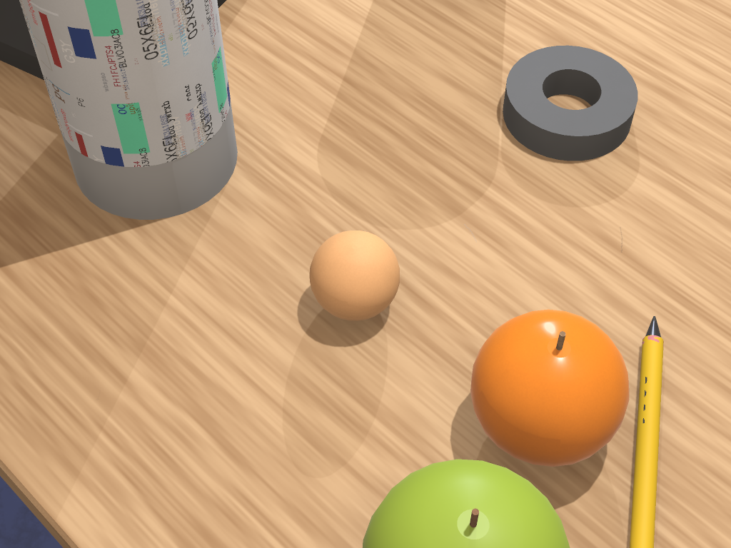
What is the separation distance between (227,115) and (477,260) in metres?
0.147

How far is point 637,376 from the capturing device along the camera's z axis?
19.97 inches

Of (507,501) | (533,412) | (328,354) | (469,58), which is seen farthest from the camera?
(469,58)

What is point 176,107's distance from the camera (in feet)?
1.679

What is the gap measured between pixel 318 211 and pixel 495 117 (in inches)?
4.69

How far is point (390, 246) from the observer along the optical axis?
0.554 metres

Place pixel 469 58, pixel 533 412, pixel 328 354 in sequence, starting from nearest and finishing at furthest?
pixel 533 412 → pixel 328 354 → pixel 469 58

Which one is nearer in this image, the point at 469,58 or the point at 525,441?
the point at 525,441

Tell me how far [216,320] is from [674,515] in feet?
0.746

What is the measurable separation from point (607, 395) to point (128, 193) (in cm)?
25.9

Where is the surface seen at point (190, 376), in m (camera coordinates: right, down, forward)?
(-0.081, 0.048, 0.508)

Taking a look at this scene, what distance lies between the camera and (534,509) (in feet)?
1.296

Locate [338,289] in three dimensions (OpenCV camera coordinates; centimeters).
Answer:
(-1.2, 0.7, 49.7)

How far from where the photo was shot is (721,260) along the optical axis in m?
0.548

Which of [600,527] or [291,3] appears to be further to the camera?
[291,3]

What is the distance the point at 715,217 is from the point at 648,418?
13.7 cm

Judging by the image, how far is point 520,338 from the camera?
45.0 centimetres

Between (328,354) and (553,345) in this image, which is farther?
(328,354)

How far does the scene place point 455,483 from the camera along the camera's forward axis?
0.397 meters

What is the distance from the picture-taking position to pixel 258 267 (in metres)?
0.546

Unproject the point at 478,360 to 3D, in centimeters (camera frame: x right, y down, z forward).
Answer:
(4.8, 3.7, 46.2)

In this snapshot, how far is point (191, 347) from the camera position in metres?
0.517

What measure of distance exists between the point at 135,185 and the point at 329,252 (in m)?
0.112
